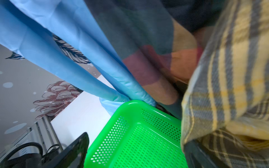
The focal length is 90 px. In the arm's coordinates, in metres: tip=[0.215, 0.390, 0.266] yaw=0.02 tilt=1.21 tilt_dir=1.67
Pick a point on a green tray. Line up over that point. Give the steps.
Green tray: at (131, 104)
Where the gripper would land: (153, 162)
Gap right in the picture ≈ -0.048 m
Gap up in the picture ≈ 0.133 m
Picture right, in the arm's axes = (cos(yaw), sin(yaw)) = (cos(0.02), sin(0.02)) = (1.000, 0.020)
Picture up, in the arm's axes = (-sin(yaw), cos(yaw)) = (-0.020, 1.000)
Move = gap right × picture right + gap up × picture up = -0.048 × (1.000, 0.020) + 0.133 × (-0.020, 1.000) = (-0.051, 0.132) m
New position = tip + move = (0.215, 0.390) + (-0.051, 0.132) = (0.164, 0.522) m
Length of the move = √((-0.051)² + 0.132²) = 0.142 m
Lined up already (within 0.02 m)? 0.142 ≥ 0.02, so no
